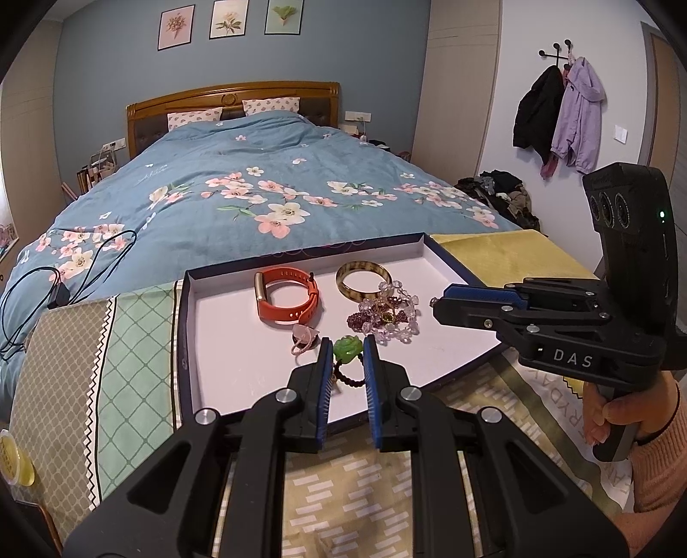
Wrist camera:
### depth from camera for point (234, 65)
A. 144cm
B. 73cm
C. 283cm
A. 144cm

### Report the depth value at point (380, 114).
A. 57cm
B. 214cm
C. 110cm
B. 214cm

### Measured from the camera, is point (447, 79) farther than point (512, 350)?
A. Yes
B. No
A. Yes

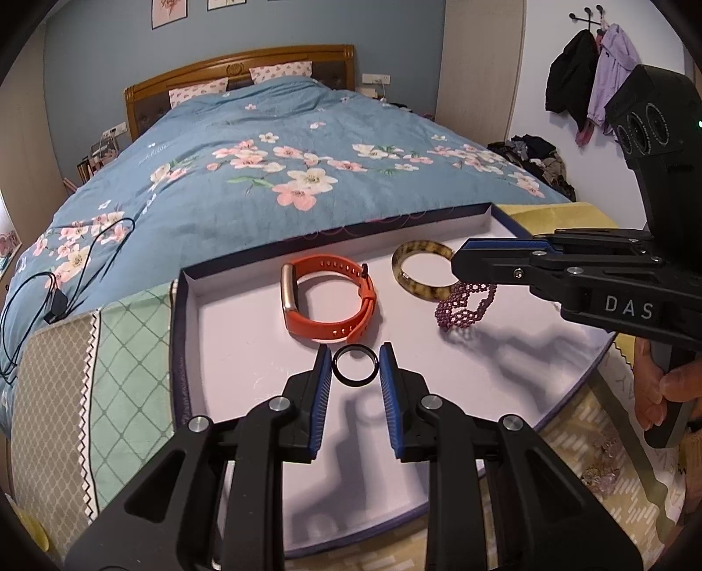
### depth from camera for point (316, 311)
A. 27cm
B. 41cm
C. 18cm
C. 18cm

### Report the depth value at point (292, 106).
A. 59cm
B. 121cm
B. 121cm

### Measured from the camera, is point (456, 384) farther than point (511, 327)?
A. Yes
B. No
B. No

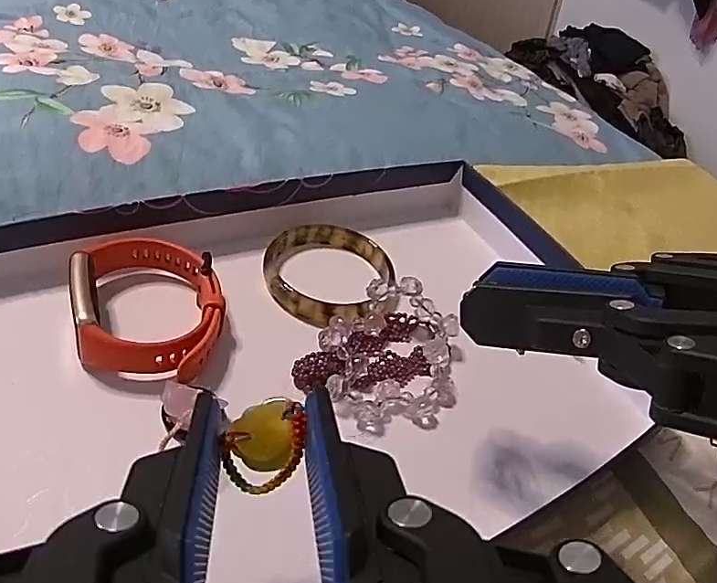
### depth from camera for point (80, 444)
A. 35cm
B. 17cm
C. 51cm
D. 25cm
B. 17cm

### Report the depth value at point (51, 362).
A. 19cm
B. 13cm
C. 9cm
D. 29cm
A. 19cm

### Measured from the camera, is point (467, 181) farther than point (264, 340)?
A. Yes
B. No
A. Yes

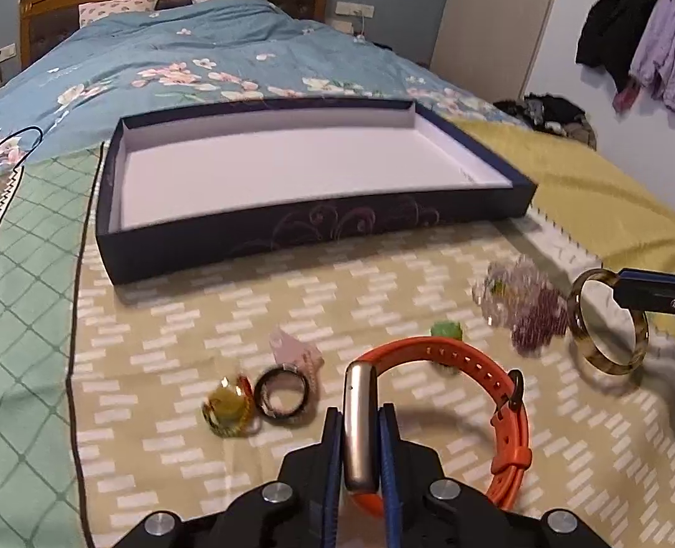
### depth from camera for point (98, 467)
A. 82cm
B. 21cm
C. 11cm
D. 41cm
C. 11cm

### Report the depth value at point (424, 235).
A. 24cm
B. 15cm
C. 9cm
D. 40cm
A. 24cm

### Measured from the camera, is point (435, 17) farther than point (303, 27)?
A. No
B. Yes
B. Yes

